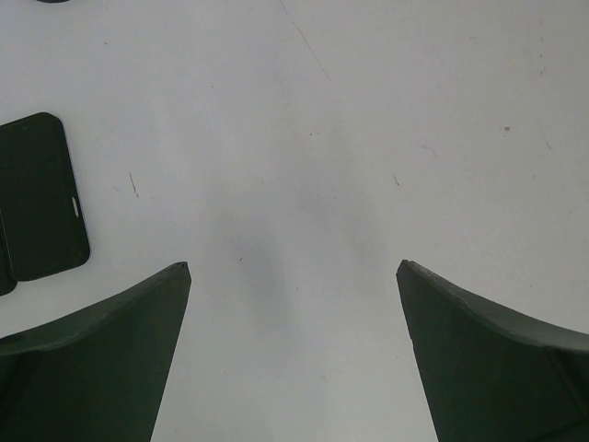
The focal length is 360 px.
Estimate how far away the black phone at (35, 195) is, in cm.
34.8
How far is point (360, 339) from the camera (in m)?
0.304
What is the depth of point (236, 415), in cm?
30.9
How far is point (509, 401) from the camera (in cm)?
7.3
